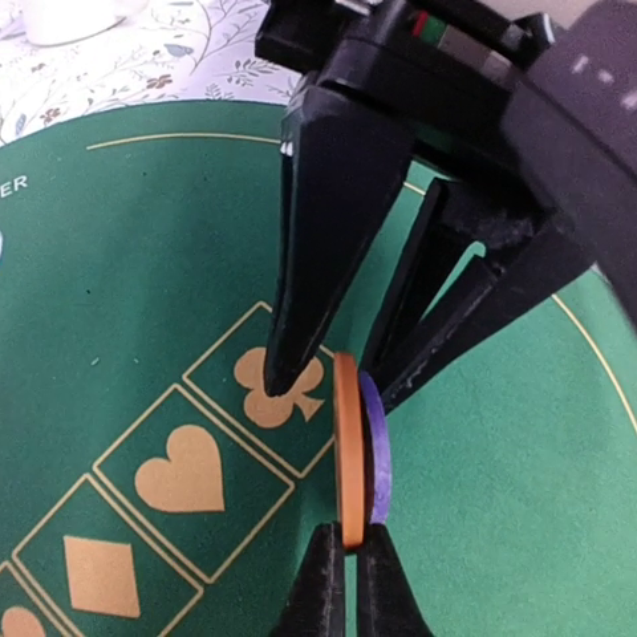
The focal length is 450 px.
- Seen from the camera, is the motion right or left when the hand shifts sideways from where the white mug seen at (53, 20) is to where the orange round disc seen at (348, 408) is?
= right
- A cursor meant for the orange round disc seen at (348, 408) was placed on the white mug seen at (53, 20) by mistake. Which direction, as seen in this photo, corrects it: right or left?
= right
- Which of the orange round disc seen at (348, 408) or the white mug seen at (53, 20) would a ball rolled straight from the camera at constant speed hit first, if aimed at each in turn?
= the orange round disc
